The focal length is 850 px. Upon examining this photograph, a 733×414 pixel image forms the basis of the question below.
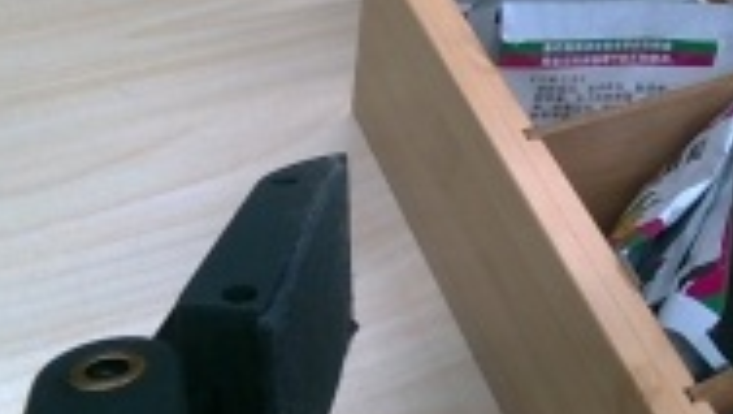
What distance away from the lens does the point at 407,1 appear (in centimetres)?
22.3

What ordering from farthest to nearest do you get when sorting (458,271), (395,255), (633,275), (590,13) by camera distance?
1. (395,255)
2. (458,271)
3. (590,13)
4. (633,275)

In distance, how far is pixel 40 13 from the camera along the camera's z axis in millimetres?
313

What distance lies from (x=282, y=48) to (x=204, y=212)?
0.076 m

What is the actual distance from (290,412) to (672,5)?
166mm

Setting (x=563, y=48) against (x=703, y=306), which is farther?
(x=563, y=48)

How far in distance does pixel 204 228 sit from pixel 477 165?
9.7cm

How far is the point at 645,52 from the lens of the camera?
21.2cm

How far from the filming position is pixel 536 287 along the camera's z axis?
0.636 feet

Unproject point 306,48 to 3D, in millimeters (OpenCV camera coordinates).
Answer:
(-21, -58, 313)

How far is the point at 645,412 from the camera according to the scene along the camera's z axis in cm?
16.1

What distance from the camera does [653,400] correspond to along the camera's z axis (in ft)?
0.525

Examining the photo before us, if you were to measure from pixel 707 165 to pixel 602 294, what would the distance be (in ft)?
0.166

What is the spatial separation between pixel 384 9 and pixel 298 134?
0.210 feet

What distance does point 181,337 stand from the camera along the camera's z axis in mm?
79

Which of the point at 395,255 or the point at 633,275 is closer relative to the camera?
the point at 633,275

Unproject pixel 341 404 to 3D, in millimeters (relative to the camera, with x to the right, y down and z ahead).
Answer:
(-6, 54, 235)

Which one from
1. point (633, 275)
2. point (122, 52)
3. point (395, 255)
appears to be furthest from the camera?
point (122, 52)

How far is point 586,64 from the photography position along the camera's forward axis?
21.1cm

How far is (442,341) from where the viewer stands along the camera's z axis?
0.248m

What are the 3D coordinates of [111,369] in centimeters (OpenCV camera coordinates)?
(-2.2, 1.4, 7.7)

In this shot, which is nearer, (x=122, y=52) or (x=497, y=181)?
(x=497, y=181)

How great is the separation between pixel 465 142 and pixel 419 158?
3.5 cm
